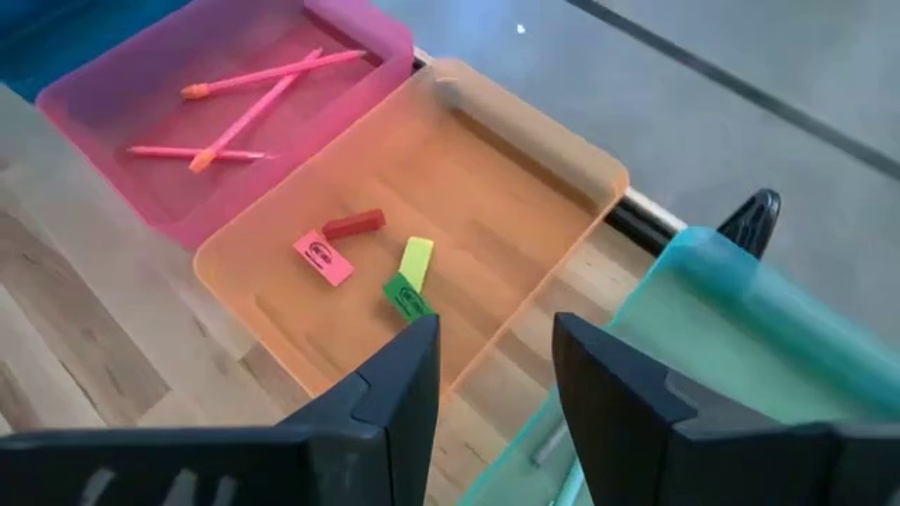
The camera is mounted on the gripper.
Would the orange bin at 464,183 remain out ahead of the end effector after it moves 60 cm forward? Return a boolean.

False

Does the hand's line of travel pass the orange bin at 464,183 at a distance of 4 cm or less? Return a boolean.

True

